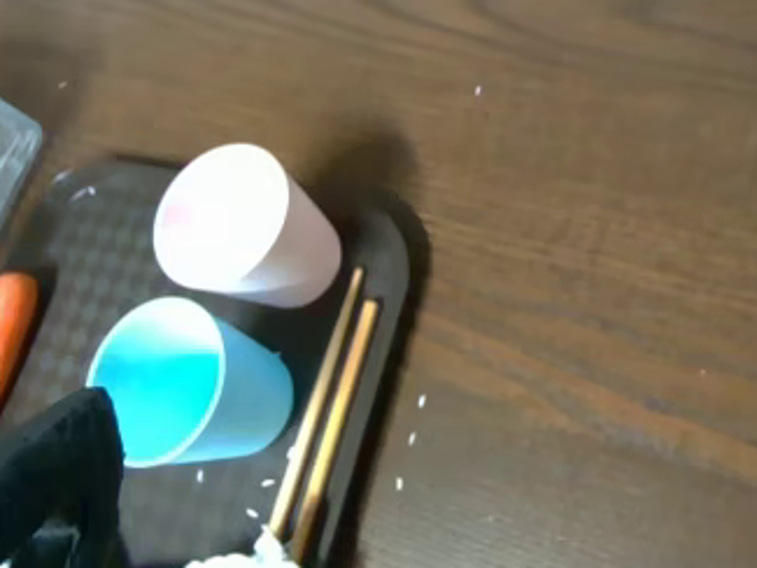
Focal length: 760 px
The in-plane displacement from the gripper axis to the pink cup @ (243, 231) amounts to 0.12 m left and 0.12 m down.
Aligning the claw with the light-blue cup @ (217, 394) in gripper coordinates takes 0.12 m left and 0.16 m down.
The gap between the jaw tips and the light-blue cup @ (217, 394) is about 0.28 m.
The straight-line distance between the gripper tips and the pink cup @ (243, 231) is 0.31 m.
